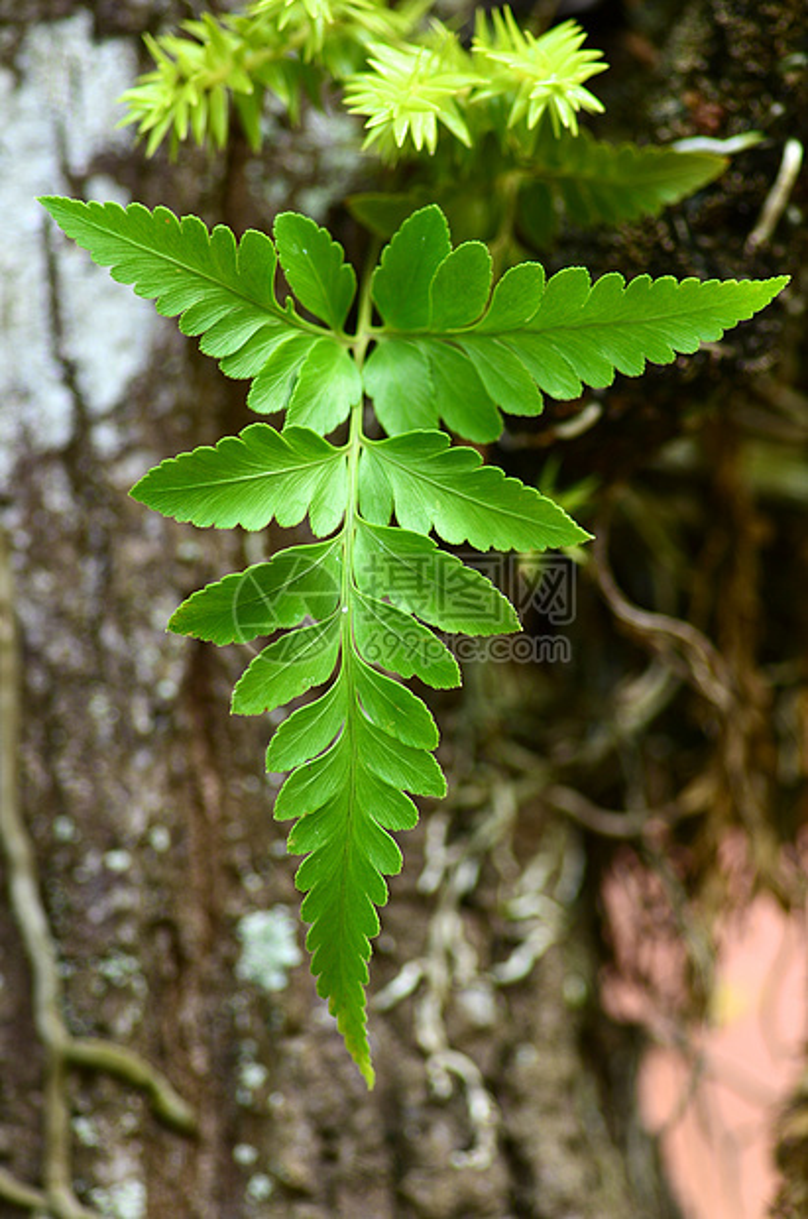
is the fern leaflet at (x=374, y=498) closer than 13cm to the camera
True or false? False
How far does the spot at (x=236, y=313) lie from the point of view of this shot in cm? Measured from the camera, the spot at (x=236, y=313) is 20.6cm away.
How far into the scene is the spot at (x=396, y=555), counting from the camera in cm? The distance from the camera to the spot at (x=396, y=555) is 20.4cm.
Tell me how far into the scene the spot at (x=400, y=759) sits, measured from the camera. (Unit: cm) The scene depth at the spot at (x=400, y=759) is 20.3cm.
